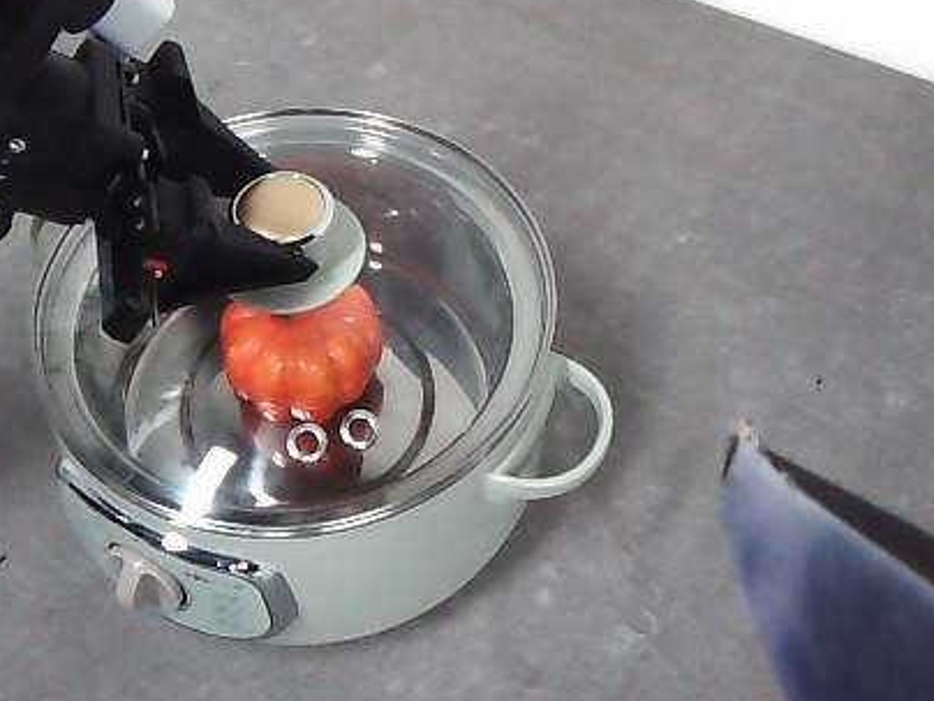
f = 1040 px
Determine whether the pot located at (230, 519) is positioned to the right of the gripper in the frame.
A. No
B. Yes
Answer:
A
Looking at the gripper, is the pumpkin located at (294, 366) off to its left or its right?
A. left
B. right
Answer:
A
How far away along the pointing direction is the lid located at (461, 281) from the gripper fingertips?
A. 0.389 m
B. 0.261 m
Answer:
A
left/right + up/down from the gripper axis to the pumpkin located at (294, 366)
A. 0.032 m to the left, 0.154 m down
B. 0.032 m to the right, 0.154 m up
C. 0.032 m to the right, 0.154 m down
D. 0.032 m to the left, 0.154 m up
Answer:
A
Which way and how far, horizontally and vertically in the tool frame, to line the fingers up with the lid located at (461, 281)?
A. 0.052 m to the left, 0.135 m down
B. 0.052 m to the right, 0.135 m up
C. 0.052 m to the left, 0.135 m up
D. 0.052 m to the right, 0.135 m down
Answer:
D
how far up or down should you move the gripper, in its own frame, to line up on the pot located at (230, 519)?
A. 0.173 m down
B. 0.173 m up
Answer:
A
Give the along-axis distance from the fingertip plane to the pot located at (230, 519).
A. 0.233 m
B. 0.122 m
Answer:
A
